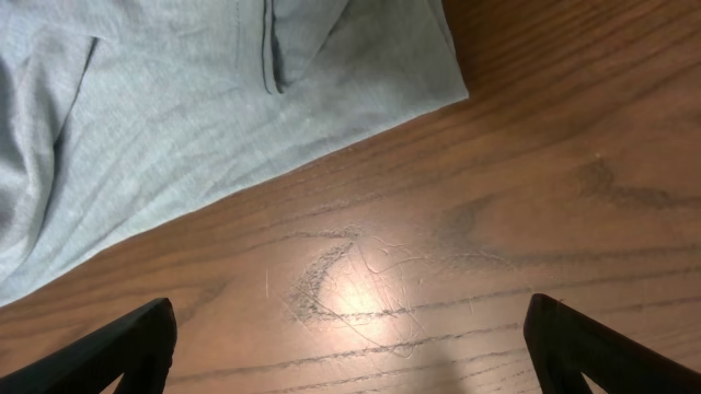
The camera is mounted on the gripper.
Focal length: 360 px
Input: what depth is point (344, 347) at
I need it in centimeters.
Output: 21.5 centimeters
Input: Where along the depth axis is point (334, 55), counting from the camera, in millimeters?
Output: 182 millimeters
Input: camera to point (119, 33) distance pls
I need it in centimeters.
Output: 19.7 centimeters
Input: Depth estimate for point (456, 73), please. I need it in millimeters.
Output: 175 millimeters
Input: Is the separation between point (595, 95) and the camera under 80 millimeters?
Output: no
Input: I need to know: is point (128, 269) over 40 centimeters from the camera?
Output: no
